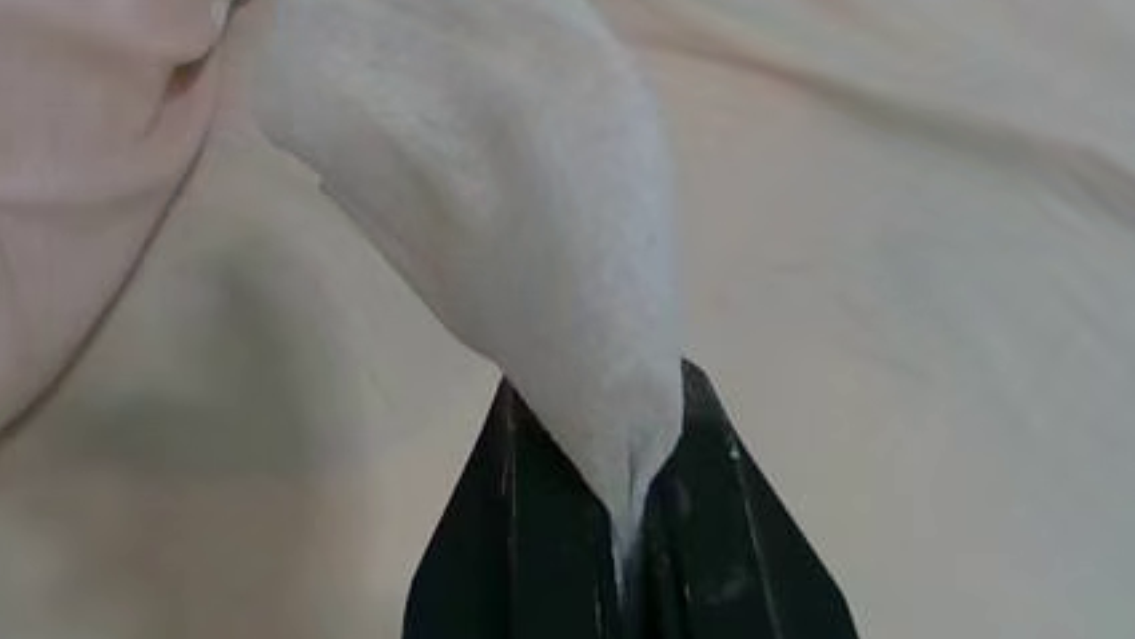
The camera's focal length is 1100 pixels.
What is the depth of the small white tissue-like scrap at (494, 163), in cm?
9.1
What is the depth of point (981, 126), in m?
0.42
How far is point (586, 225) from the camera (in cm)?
7.7
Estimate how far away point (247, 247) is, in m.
0.39
